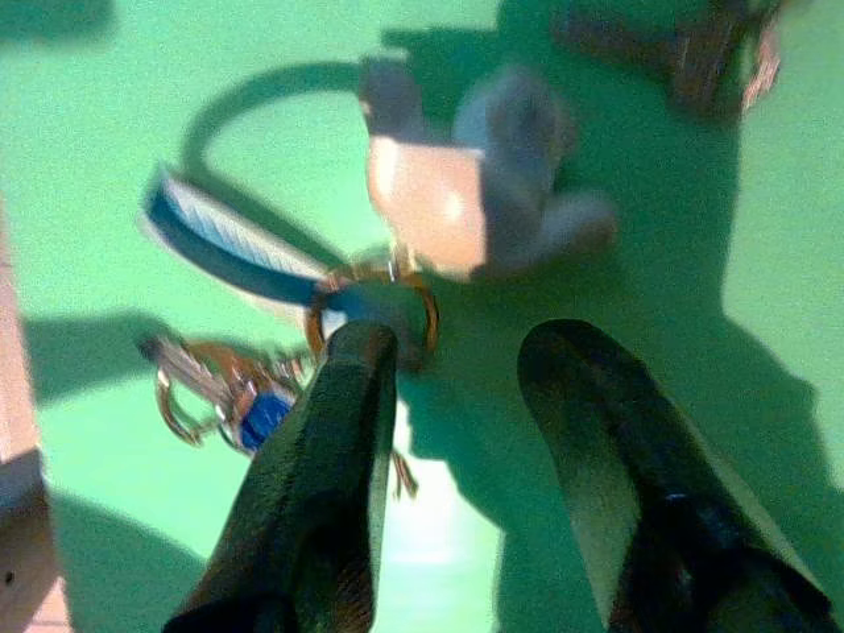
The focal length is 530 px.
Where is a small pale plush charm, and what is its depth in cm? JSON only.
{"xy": [470, 203], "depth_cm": 9.1}
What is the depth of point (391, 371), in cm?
9.2
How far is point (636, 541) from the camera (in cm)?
6.2
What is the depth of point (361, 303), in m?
0.114
